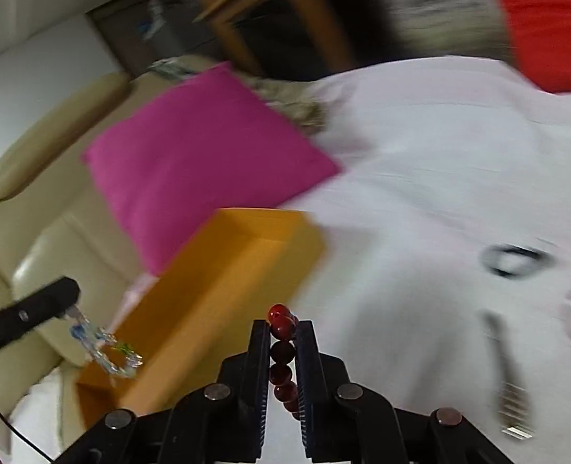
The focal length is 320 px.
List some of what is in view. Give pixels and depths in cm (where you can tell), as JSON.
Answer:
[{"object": "dark red bead bracelet", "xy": [280, 354]}, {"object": "glass bracelet", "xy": [109, 351]}, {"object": "metal strap", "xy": [509, 392], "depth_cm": 16.9}, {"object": "open orange box", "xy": [219, 296], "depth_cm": 42.9}, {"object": "white cloth", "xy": [457, 169], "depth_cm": 39.1}]

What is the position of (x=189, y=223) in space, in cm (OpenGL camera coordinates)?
(-15.1, 1.4, -49.3)

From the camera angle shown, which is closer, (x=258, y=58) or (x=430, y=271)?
(x=430, y=271)

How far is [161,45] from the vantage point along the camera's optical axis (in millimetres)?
3898

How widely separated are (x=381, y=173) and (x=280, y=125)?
20.6 cm

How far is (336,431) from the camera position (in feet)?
0.223

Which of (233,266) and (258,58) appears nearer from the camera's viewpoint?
(233,266)

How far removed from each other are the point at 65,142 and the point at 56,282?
710 mm

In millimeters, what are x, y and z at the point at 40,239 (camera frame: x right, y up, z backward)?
(-539, -11, -560)

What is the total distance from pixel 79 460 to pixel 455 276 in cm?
30.5

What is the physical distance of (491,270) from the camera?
0.831 ft

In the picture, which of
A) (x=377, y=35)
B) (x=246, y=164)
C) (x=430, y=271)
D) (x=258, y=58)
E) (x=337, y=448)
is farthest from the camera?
(x=258, y=58)

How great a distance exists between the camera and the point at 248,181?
0.514 m

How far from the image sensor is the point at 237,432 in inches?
2.65

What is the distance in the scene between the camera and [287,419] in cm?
24.6

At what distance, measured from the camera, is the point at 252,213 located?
0.446 m

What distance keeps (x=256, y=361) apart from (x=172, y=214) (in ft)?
1.443

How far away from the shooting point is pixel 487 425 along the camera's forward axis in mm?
161
